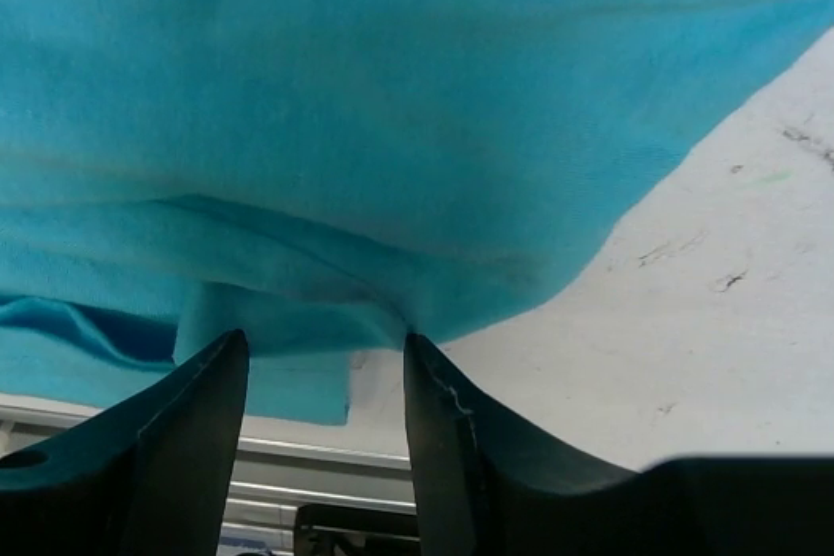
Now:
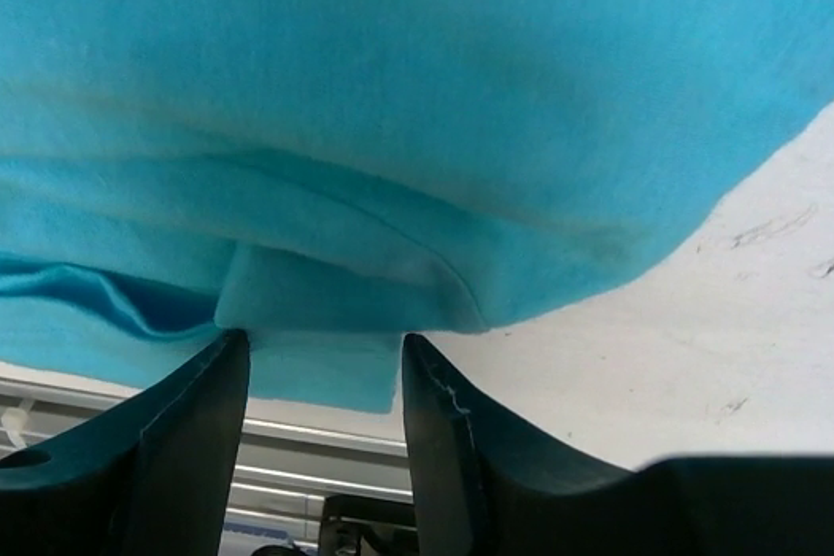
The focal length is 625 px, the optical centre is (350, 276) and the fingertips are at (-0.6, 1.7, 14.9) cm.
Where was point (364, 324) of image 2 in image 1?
[311, 345]
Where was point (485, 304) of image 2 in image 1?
[415, 326]
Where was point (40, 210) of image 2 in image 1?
[4, 251]
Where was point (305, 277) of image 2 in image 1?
[251, 305]
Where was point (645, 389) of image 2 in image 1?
[581, 397]
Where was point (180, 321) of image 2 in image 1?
[144, 347]
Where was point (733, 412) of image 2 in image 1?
[664, 414]
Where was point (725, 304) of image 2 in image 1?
[641, 316]
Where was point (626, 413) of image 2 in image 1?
[567, 419]
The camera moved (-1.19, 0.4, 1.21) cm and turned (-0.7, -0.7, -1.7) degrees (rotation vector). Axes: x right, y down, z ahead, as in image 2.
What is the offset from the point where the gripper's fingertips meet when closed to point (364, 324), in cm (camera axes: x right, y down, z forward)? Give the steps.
In image 1: (311, 345)
Lens distortion: small
With the camera's turn undone = (311, 345) rotated by (0.7, 0.7, 1.7) degrees = (317, 336)
Shift in x = 317 - 364 = -47 px
Pixels from centre = 317 - 350 = -33 px
Depth = (focal length × move right - pixels from centre × move ahead) / shift = (625 × (-1.19) - (-33) × 1.21) / (-47) = (-743.75 - (-39.93)) / (-47) = -703.82 / (-47) = 15.0 cm
Right of the camera = (x - centre x) × depth / focal length = (364 - 350) × 15.0 / 625 = 0.3 cm
Down from the camera = (y - centre y) × depth / focal length = (324 - 276) × 15.0 / 625 = 1.2 cm
From the fingertips = (right, down, depth) - fingertips = (0.3, 1.2, 15.0) - (-0.6, 1.7, 14.9) = (0.9, -0.5, 0.1) cm
If I closed now, would that point be between the fingertips? yes
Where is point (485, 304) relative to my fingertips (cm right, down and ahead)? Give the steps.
In image 1: (415, 326)
Lens distortion: small
With the camera's turn undone = (415, 326) rotated by (0.7, 0.7, 1.7) degrees = (421, 320)
Shift in x = 421 - 485 = -64 px
Pixels from centre = 421 - 350 = 71 px
Depth = (focal length × move right - pixels from centre × move ahead) / shift = (625 × (-1.19) - 71 × 1.21) / (-64) = (-743.75 - 85.91) / (-64) = -829.66 / (-64) = 13.0 cm
Right of the camera = (x - centre x) × depth / focal length = (485 - 350) × 13.0 / 625 = 2.8 cm
Down from the camera = (y - centre y) × depth / focal length = (304 - 276) × 13.0 / 625 = 0.6 cm
From the fingertips = (right, down, depth) - fingertips = (2.8, 0.6, 13.0) - (-0.6, 1.7, 14.9) = (3.4, -1.1, -1.9) cm
If I closed now, would that point be between the fingertips? no
